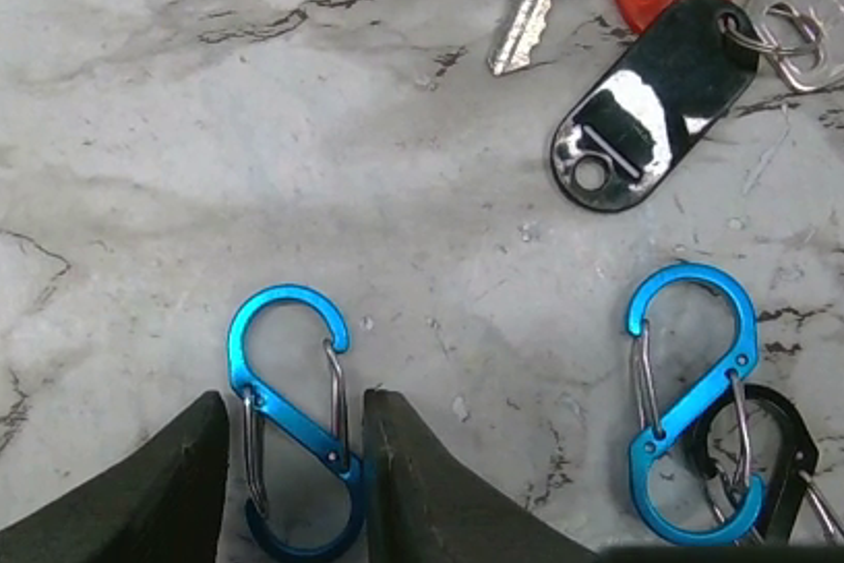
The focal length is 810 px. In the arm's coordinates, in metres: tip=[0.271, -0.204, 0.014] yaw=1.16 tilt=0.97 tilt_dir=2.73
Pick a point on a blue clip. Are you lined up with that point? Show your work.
Blue clip: pixel (259, 396)
Where the gripper would land, going straight down: (295, 409)
Error right in the image ≈ -0.007 m
Error up in the image ≈ 0.003 m
Image right, in the arm's axes = (cos(yaw), sin(yaw)) = (cos(1.16), sin(1.16)) = (0.399, 0.917)
Image up, in the arm's axes = (-sin(yaw), cos(yaw)) = (-0.917, 0.399)
Move = error right × image right + error up × image up = -0.007 × (0.399, 0.917) + 0.003 × (-0.917, 0.399) = (-0.006, -0.005) m
Goal = tip + move = (0.271, -0.204) + (-0.006, -0.005) = (0.265, -0.209) m
Length of the move = √((-0.006)² + (-0.005)²) = 0.008 m
Lined up (within 0.02 m)? 0.008 < 0.02, so yes
